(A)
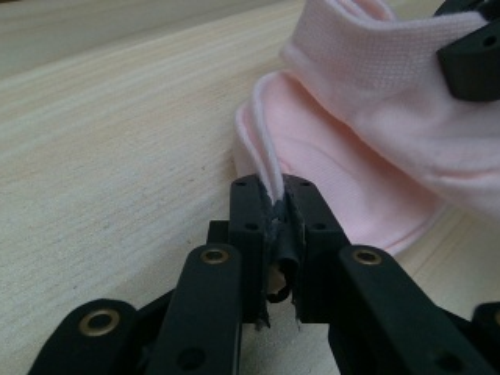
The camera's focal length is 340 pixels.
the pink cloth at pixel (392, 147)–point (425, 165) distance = 0.4 inches.
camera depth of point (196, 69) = 5.9 inches.
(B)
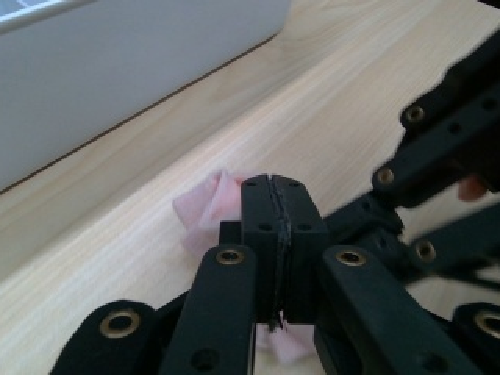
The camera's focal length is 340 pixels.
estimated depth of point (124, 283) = 5.7 inches.
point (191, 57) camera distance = 7.9 inches.
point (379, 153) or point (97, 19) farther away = Point (379, 153).
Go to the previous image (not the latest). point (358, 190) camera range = 4.5 inches.
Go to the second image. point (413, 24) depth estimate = 12.0 inches.
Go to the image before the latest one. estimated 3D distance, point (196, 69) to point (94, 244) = 3.4 inches.
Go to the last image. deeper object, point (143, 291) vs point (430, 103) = Point (143, 291).
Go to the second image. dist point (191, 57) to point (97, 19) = 2.8 inches.
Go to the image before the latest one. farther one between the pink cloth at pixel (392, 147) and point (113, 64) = Point (113, 64).
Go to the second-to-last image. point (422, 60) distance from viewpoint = 3.5 inches.
